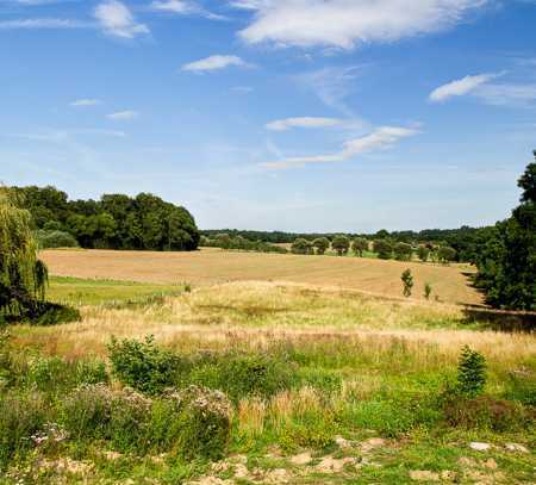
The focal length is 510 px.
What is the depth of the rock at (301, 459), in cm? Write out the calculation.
Endpoints: (290, 461), (312, 456)
Physical size ~ 32.5 cm
Apparent size = sqrt((312 - 290)**2 + (461 - 456)**2) = 23 px
Depth = focal length * physical size / apparent size = 510 * 32.5 / 23 = 720.7 cm
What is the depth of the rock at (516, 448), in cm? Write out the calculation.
Endpoints: (504, 447), (528, 450)
Physical size ~ 38.3 cm
Apparent size = sqrt((528 - 504)**2 + (450 - 447)**2) = 24 px
Depth = focal length * physical size / apparent size = 510 * 38.3 / 24 = 813.9 cm
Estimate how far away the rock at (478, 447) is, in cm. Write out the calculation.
Endpoints: (469, 445), (491, 447)
Physical size ~ 35.0 cm
Apparent size = sqrt((491 - 469)**2 + (447 - 445)**2) = 22 px
Depth = focal length * physical size / apparent size = 510 * 35.0 / 22 = 811.4 cm
